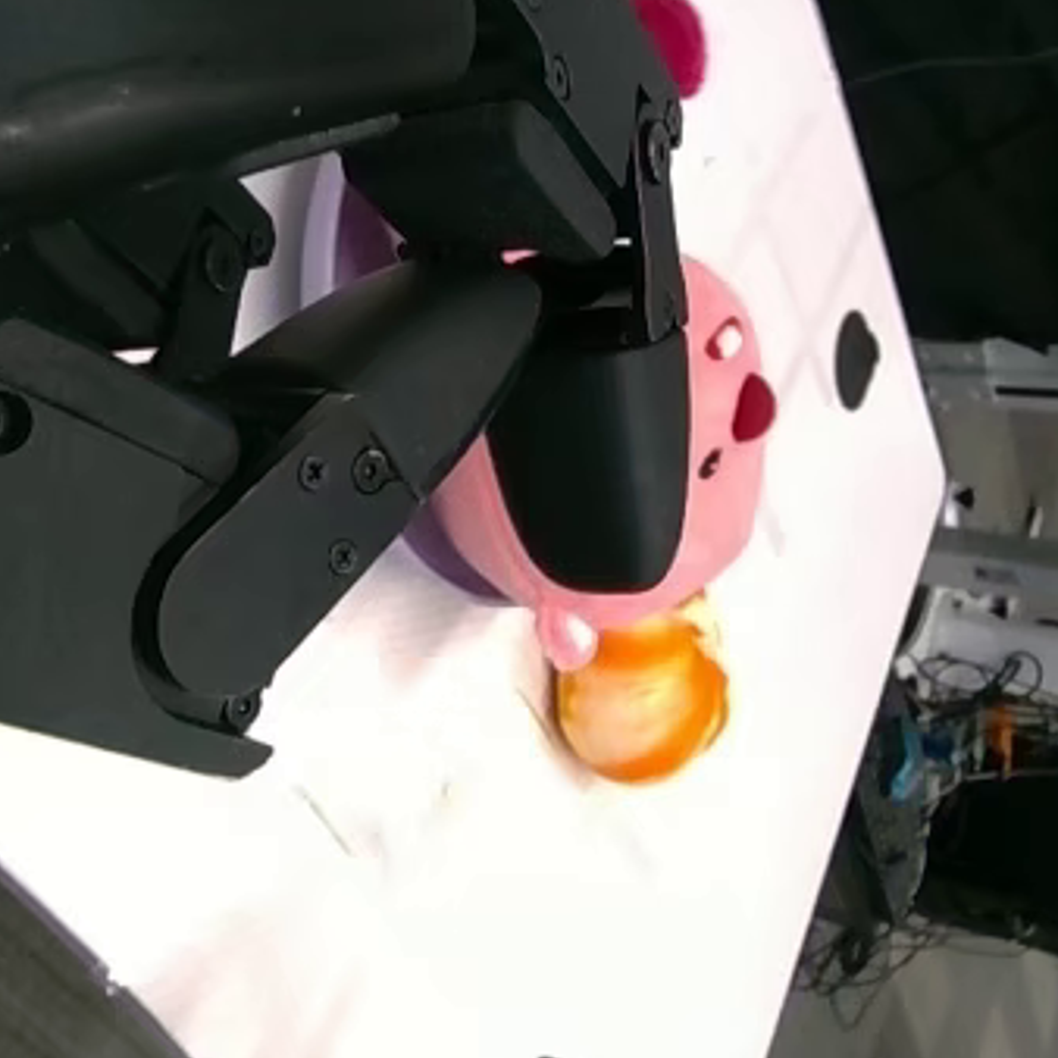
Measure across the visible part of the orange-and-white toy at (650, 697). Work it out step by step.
Actual size ≈ 7.5 cm
Opposite edges: (557, 735), (723, 669)
Size in the image = √((723 - 557)² + (735 - 669)²) = 179 px
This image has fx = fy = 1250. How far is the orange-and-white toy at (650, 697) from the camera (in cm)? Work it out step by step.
Depth = focal length · actual size / size in the image = 1250 · 7.5 / 179 = 52.4 cm
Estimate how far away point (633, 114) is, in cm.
14.5
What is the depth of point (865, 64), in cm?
102.3
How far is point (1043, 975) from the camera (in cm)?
386.0
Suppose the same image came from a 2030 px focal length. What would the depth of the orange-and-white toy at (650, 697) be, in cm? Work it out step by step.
Depth = focal length · actual size / size in the image = 2030 · 7.5 / 179 = 85.1 cm
